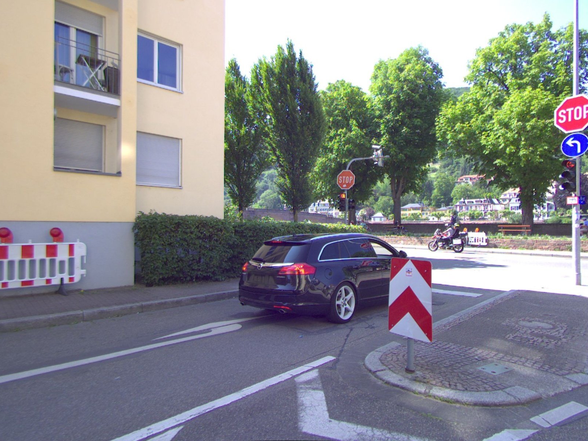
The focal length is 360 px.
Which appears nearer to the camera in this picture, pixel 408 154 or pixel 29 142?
pixel 29 142

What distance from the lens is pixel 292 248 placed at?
568 cm

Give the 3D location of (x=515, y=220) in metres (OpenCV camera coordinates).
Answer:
(19.09, 0.03, 31.28)

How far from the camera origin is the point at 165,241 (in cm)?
873

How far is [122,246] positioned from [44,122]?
3.00 meters

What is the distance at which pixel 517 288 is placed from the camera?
28.3ft

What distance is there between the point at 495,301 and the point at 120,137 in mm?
8925

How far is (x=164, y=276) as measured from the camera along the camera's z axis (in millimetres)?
9085

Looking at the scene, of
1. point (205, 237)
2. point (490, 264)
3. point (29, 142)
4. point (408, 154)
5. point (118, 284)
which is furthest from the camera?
point (408, 154)

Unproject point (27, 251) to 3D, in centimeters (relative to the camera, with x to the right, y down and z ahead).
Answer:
(-530, 59, 716)

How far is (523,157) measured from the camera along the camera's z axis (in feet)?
82.7

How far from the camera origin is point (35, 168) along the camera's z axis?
749 centimetres

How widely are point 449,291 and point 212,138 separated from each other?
8.23m

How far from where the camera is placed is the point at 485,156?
2848 centimetres

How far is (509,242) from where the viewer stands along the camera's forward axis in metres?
24.3

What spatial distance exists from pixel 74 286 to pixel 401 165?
31073 millimetres

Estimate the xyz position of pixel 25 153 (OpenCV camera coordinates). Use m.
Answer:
(-5.47, -1.32, 7.38)

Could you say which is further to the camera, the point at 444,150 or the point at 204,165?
the point at 444,150

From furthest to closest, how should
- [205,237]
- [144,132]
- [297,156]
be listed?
1. [297,156]
2. [144,132]
3. [205,237]

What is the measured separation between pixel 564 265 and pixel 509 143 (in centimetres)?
1283

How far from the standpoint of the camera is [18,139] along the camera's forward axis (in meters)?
7.31

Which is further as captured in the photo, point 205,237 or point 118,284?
point 205,237

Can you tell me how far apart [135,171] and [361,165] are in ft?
95.9
